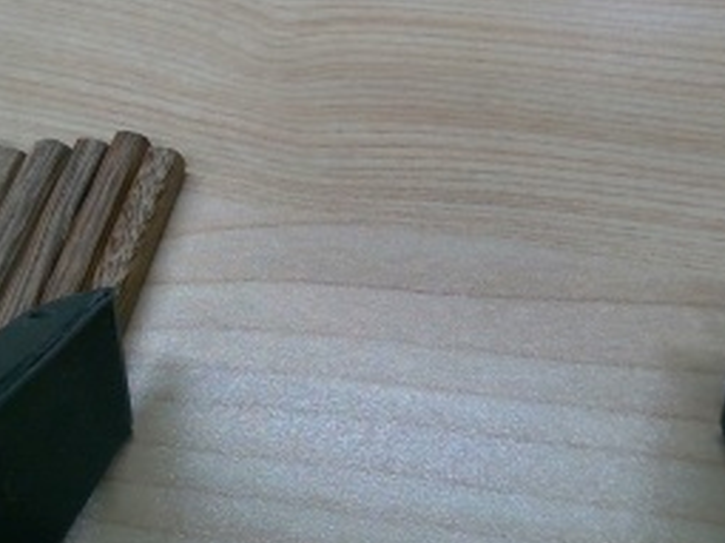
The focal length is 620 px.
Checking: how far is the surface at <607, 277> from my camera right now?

I'd say 11 cm.

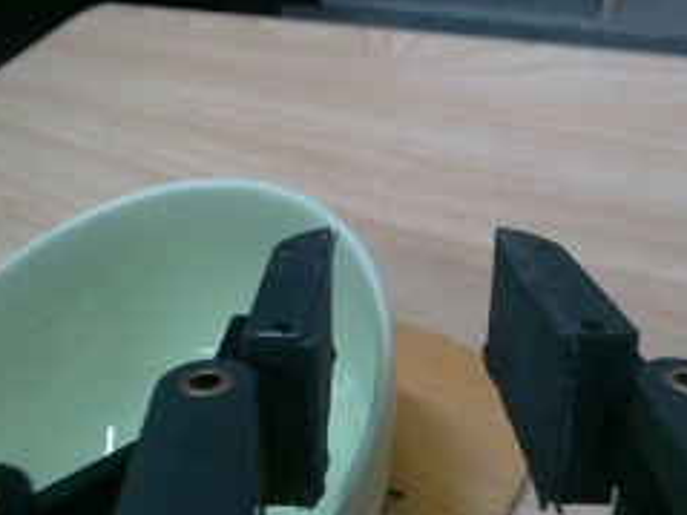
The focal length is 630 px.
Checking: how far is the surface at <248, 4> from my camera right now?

I'd say 143 cm.

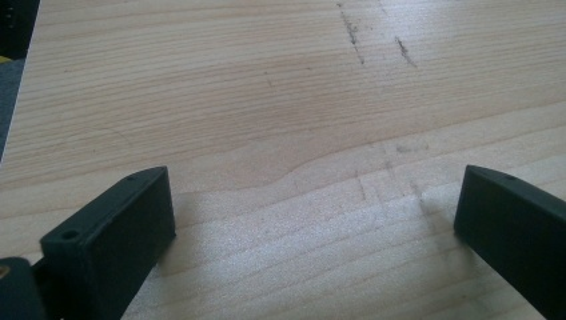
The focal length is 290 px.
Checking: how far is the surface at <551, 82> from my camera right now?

I'd say 12 cm.

